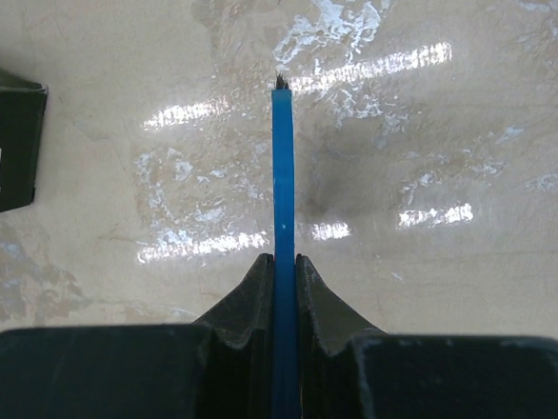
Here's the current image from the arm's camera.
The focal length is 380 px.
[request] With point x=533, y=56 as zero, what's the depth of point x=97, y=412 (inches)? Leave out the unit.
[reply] -7
